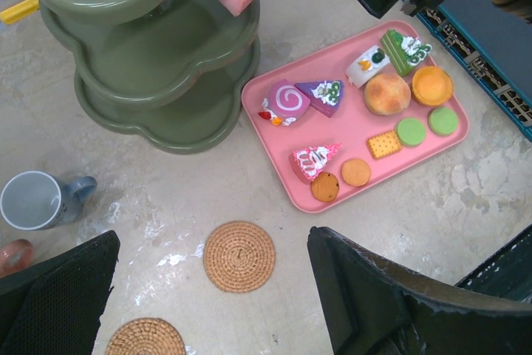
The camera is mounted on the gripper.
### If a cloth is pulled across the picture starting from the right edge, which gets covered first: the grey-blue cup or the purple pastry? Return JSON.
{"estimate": "the purple pastry"}

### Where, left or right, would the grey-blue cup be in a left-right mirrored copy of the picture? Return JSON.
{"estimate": "right"}

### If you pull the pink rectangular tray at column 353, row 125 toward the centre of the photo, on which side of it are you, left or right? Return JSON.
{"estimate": "left"}

